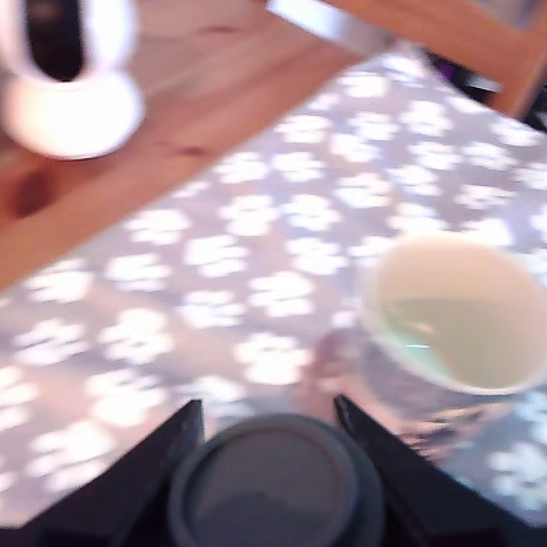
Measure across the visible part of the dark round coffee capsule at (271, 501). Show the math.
Actual size: about 3.2 cm
Edge pixels: (167, 501), (383, 501)
Apparent size = 383 - 167 = 216 px
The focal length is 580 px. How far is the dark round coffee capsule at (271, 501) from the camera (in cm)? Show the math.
Depth = focal length * actual size / apparent size = 580 * 3.2 / 216 = 8.6 cm
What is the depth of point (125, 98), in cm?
39.0
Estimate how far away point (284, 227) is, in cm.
36.6
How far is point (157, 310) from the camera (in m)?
0.316
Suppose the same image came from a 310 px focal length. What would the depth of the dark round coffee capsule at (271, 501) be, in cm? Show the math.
Depth = focal length * actual size / apparent size = 310 * 3.2 / 216 = 4.6 cm
